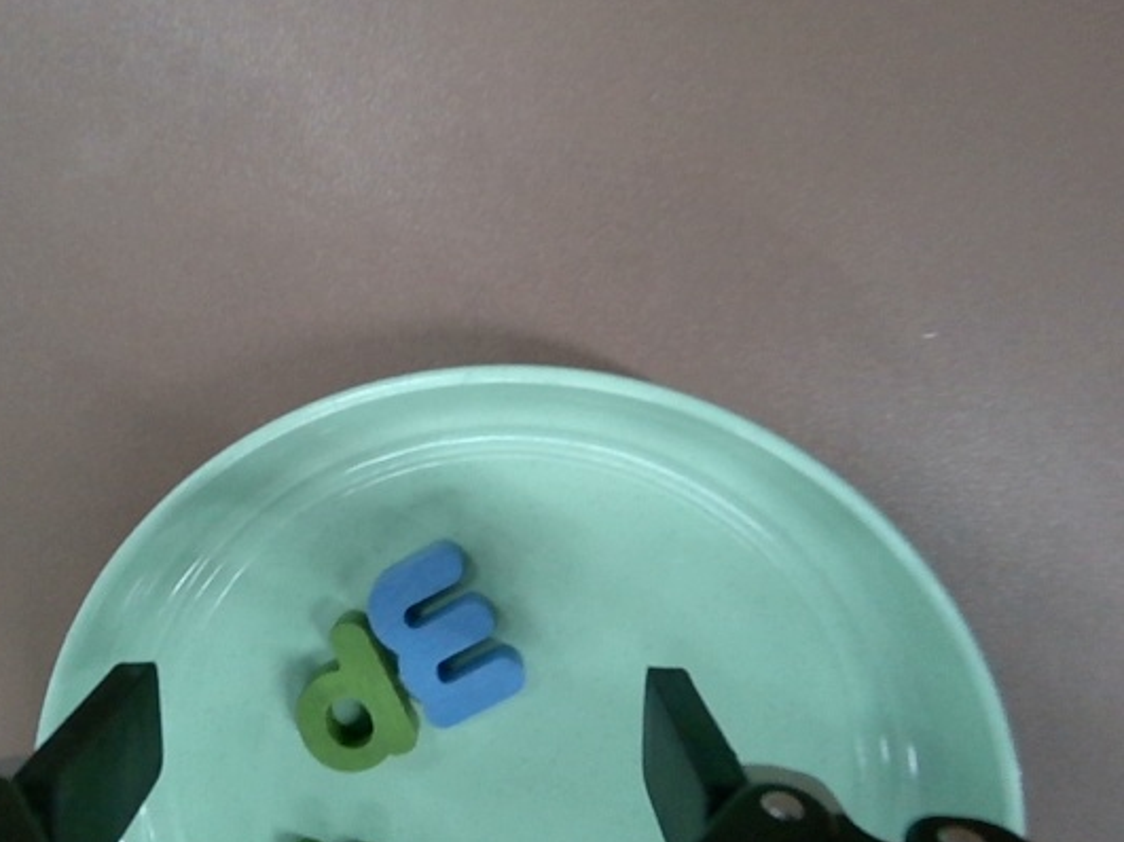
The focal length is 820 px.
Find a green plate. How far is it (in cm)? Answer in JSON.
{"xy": [642, 529], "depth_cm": 17.8}
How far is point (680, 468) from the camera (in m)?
0.171
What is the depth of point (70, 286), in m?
0.187
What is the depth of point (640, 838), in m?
0.187
